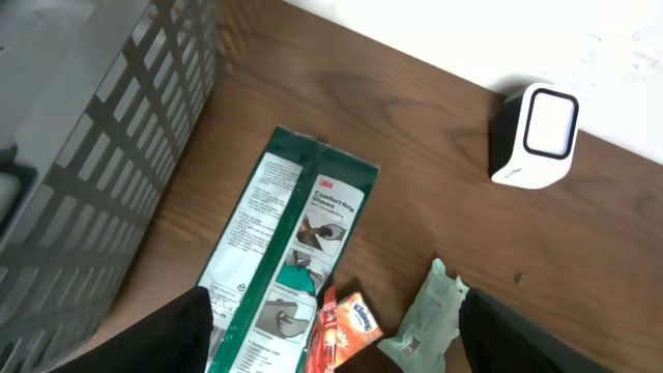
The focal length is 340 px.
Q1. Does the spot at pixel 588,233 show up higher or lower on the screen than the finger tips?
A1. higher

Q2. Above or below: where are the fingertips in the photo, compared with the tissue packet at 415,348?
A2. above

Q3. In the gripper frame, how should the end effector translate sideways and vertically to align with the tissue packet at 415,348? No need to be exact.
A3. 0.09m right; 0.24m down

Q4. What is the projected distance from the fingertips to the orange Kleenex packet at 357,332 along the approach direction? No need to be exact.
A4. roughly 0.18m

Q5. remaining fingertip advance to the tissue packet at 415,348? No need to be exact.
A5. roughly 0.18m

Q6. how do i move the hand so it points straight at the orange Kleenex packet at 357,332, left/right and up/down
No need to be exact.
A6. 0.03m right; 0.22m down

